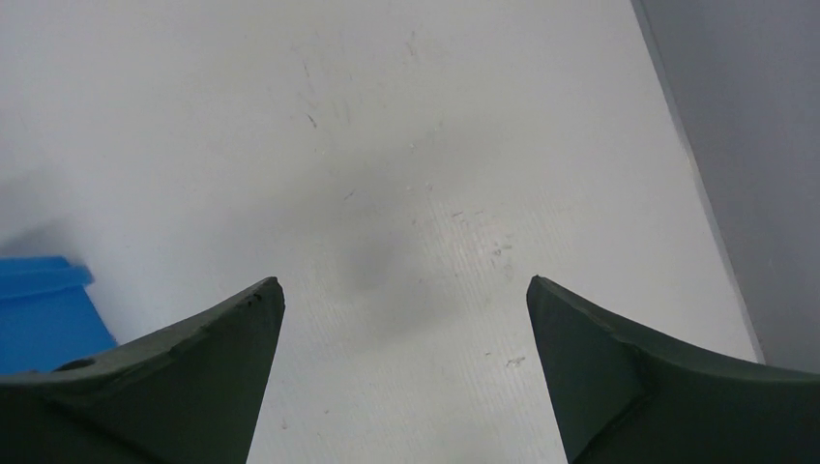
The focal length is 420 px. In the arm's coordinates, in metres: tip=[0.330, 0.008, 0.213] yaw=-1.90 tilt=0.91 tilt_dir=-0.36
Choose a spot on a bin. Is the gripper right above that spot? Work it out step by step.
Bin: at (43, 304)
Going straight down, the gripper lands at: (398, 264)
Error right in the image ≈ -0.244 m
Error up in the image ≈ -0.026 m
Image right, in the arm's axes = (cos(yaw), sin(yaw)) = (cos(-1.90), sin(-1.90)) = (-0.323, -0.946)
Image up, in the arm's axes = (-sin(yaw), cos(yaw)) = (0.946, -0.323)
Move = error right × image right + error up × image up = -0.244 × (-0.323, -0.946) + (-0.026) × (0.946, -0.323) = (0.054, 0.239) m
Goal = tip + move = (0.330, 0.008) + (0.054, 0.239) = (0.384, 0.247) m
Length of the move = √(0.054² + 0.239²) = 0.245 m
Lined up (within 0.02 m)? 0.245 ≥ 0.02, so no
